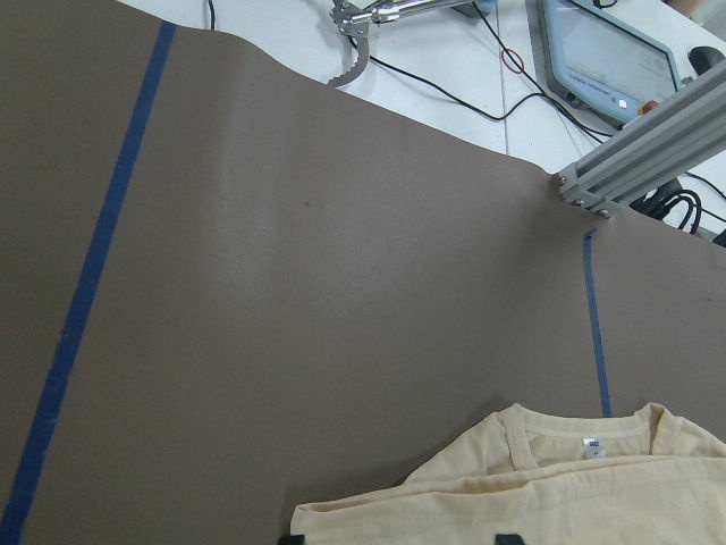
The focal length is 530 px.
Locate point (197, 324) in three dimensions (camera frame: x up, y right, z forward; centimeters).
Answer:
(-2.9, -9.8, 31.1)

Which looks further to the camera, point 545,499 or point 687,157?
point 687,157

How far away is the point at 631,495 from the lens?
1.338 ft

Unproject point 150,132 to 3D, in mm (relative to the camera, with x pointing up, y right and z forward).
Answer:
(93, -138, 343)

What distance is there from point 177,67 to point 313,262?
0.549 ft

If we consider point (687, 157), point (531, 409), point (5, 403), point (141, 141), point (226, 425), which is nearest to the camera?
point (5, 403)

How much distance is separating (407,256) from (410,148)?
10.2 centimetres

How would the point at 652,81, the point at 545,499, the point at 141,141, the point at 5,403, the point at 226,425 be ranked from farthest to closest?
the point at 652,81 > the point at 545,499 > the point at 141,141 > the point at 226,425 > the point at 5,403

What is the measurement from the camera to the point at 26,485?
245mm

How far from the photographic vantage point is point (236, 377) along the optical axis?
31.0cm

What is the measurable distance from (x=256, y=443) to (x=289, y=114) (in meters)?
0.24

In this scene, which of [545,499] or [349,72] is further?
[349,72]

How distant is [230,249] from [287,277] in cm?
4.1

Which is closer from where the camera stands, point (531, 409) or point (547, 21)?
point (531, 409)

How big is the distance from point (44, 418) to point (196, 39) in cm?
27.6

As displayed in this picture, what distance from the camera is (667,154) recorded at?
434 mm

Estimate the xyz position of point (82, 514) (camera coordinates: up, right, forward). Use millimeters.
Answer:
(-114, -134, 251)

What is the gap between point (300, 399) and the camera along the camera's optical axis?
1.058 feet

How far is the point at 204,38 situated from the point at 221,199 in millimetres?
134

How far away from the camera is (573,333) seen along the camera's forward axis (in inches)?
17.80

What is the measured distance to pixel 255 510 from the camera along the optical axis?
28.8cm

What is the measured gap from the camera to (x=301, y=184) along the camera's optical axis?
1.251 feet

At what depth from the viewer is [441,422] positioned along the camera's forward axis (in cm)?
36.2
